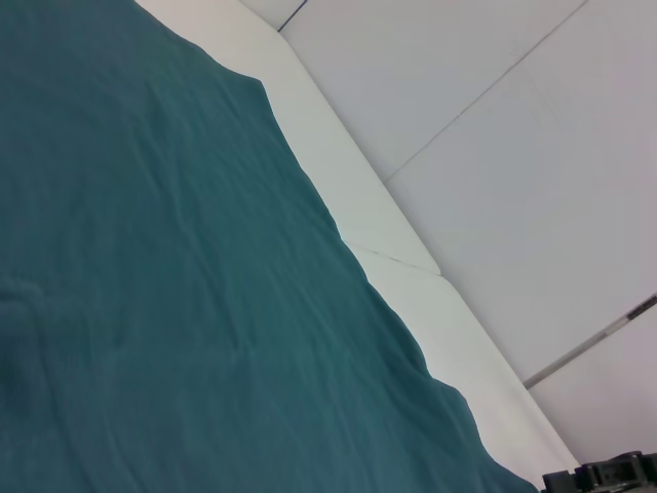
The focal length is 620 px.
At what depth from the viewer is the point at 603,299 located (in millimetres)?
797

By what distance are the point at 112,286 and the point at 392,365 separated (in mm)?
274

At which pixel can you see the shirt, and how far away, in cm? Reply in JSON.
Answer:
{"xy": [155, 309], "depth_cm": 35.1}

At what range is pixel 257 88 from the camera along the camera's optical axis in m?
0.751

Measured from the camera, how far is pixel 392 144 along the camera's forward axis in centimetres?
100.0

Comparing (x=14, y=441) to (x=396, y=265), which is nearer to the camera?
(x=14, y=441)

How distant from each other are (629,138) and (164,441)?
2.383 ft

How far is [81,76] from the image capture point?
465 mm

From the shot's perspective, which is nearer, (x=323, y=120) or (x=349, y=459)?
(x=349, y=459)

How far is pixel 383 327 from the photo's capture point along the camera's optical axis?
1.888 ft

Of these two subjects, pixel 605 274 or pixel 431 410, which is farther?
pixel 605 274

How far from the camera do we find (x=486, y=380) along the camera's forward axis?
719mm

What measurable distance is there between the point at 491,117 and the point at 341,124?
0.249m

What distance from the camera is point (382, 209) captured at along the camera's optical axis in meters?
0.889

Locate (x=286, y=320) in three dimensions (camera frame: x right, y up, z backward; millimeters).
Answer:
(-25, -51, -454)

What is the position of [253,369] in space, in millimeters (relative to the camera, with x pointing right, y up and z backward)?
(-42, -73, -383)

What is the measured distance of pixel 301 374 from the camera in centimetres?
42.1

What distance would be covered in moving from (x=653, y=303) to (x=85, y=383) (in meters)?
0.706
